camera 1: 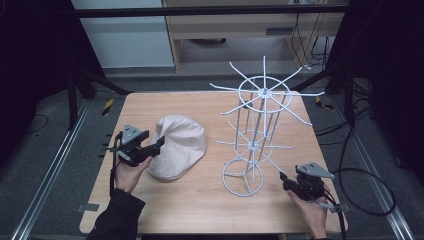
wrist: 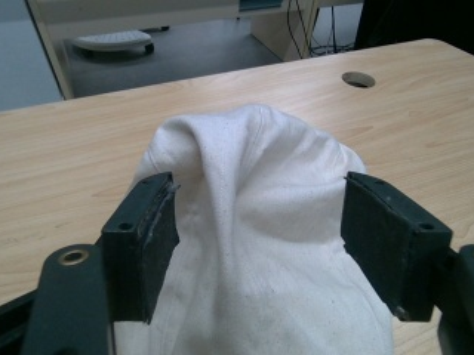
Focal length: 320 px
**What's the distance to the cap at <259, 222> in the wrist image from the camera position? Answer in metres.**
0.195 metres

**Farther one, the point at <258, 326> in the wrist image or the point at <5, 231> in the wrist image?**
The point at <5, 231> in the wrist image

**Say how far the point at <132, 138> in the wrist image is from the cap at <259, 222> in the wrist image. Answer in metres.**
0.227 metres

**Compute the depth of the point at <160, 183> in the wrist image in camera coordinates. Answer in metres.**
0.092 metres

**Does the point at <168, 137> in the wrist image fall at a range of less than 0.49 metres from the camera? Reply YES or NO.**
YES

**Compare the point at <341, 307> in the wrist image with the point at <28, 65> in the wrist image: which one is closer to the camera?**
The point at <341, 307> in the wrist image

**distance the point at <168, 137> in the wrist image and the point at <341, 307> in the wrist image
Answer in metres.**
0.147 metres

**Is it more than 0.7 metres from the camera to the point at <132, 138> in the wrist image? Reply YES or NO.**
NO

